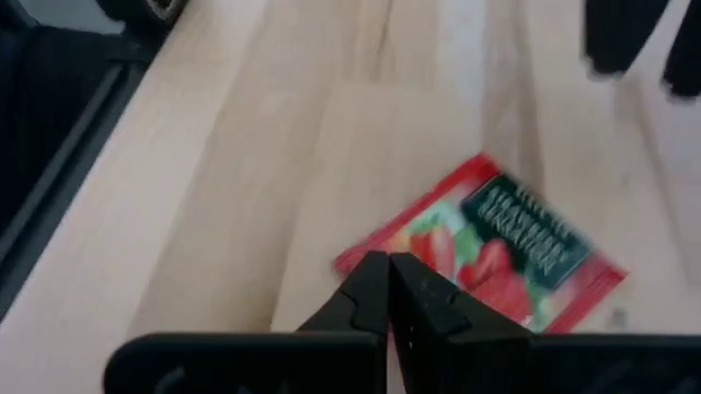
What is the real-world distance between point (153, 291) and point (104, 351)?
0.022m

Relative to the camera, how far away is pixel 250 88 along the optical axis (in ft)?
0.551

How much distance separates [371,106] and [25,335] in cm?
15.2

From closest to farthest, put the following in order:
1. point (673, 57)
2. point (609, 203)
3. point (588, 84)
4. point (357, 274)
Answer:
point (357, 274)
point (673, 57)
point (609, 203)
point (588, 84)

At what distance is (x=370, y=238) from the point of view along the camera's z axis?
131mm

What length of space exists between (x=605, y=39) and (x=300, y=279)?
0.117 m

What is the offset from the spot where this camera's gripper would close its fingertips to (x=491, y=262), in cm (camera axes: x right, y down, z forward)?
(3.7, 0.3, 1.5)

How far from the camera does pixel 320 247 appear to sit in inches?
5.13

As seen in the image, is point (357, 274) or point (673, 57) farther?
point (673, 57)

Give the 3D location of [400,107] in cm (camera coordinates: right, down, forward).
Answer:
(2.1, -4.1, 16.0)

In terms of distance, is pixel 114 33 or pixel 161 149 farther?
pixel 114 33

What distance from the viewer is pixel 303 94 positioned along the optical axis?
0.541 ft

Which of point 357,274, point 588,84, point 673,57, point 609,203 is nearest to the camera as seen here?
point 357,274

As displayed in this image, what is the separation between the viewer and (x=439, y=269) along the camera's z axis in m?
0.124

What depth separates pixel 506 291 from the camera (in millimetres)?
120

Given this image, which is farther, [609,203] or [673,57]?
[609,203]

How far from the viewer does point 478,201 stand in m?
0.136

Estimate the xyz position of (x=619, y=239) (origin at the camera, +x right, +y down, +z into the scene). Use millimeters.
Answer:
(96, 14, 129)

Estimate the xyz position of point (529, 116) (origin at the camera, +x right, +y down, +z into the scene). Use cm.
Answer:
(7.7, -3.6, 15.6)

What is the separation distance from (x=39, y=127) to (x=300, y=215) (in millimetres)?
132

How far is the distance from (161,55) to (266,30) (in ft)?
0.178

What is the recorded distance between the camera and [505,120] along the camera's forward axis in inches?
6.12

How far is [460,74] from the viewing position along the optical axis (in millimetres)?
169

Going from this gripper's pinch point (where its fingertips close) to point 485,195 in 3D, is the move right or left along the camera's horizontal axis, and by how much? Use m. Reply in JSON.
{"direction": "right", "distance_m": 0.040}

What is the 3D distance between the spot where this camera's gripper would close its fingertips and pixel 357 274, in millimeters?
25

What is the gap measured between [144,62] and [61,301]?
117 mm

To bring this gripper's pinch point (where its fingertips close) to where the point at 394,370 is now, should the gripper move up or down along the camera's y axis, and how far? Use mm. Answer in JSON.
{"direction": "down", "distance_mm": 34}
